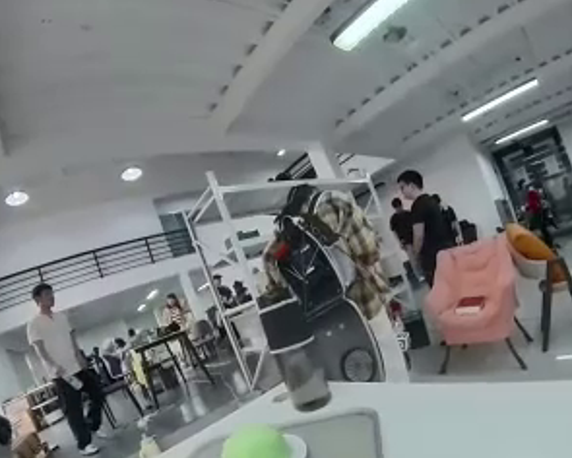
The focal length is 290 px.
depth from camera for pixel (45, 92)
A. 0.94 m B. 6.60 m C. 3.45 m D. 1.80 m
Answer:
D.
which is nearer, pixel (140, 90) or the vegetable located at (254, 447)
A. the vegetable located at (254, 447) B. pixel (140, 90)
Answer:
A.
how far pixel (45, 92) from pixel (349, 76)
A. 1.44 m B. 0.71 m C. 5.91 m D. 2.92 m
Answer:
D.
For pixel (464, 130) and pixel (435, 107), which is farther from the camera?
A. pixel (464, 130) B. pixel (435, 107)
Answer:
A.
